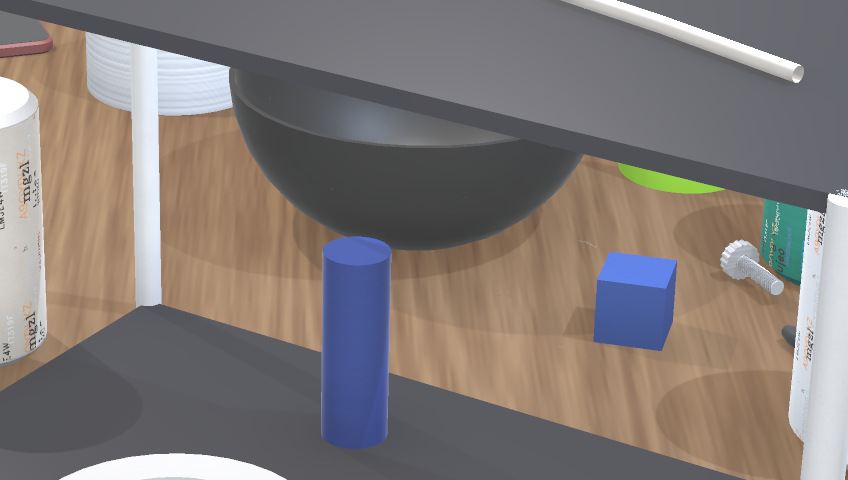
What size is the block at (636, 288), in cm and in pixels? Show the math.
Physical size ≈ 4.3 cm
Opposite edges: (629, 346), (640, 256)
Size in the image = √((640 - 629)² + (346 - 256)²) = 91 px
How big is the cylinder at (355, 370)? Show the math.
Physical size ≈ 9.1 cm
Opposite edges: (354, 448), (357, 237)
Size in the image = √((357 - 354)² + (448 - 237)²) = 211 px
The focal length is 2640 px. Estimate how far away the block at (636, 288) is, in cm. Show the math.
Distance from the camera = focal length · physical size / size in the image = 2640 · 4.3 / 91 = 124.7 cm
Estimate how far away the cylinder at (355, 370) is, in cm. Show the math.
Distance from the camera = focal length · physical size / size in the image = 2640 · 9.1 / 211 = 113.9 cm
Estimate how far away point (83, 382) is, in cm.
118.0
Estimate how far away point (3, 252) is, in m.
1.178
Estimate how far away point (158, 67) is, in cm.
147.6
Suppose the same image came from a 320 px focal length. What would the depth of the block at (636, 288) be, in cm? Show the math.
Distance from the camera = focal length · physical size / size in the image = 320 · 4.3 / 91 = 15.1 cm
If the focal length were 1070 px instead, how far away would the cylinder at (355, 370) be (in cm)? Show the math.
Distance from the camera = focal length · physical size / size in the image = 1070 · 9.1 / 211 = 46.1 cm
